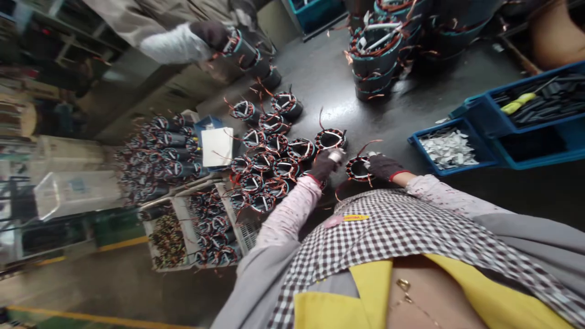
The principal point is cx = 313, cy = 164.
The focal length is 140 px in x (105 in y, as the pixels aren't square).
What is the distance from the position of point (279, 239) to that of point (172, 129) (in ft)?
3.52

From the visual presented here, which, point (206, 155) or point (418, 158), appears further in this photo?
point (206, 155)

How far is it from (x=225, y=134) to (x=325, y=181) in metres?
0.58

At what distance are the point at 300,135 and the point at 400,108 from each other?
0.41 meters

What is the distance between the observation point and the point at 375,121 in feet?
1.78

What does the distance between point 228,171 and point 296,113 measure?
549 millimetres

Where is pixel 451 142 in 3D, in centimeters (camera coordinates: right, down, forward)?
(42.2, -9.1, 43.7)

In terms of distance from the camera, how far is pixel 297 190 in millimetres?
381

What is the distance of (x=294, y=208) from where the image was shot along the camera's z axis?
361 millimetres

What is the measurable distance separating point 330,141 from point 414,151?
305mm

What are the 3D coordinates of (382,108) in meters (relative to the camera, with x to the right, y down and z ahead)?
(0.260, -0.280, 0.537)

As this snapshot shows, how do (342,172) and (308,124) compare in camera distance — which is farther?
(308,124)

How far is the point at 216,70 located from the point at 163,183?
0.96 metres

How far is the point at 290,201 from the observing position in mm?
367

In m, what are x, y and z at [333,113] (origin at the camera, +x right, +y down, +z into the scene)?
(0.088, -0.288, 0.605)

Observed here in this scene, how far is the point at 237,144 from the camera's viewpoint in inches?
31.80

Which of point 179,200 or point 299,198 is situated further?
point 179,200

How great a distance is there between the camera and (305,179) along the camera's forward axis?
1.282 feet

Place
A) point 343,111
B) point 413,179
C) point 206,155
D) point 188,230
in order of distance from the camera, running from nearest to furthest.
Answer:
1. point 413,179
2. point 343,111
3. point 206,155
4. point 188,230

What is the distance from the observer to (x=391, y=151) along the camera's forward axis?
0.52 meters

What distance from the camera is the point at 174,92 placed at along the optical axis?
1172 millimetres

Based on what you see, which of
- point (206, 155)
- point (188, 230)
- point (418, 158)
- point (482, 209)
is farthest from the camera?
point (188, 230)

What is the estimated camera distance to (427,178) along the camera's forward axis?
0.34 m
